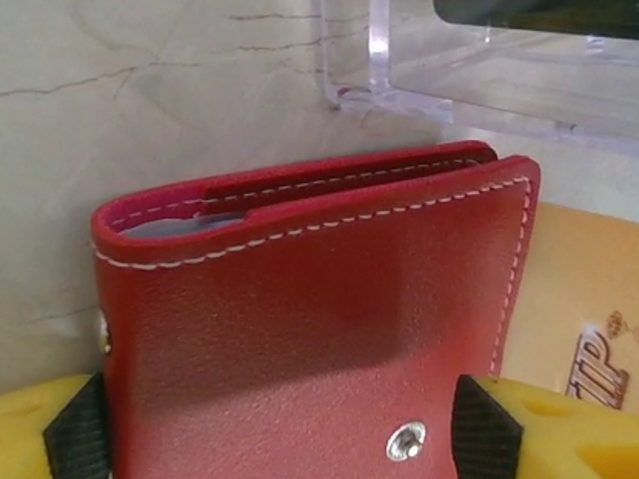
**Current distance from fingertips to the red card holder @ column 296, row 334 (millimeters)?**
13

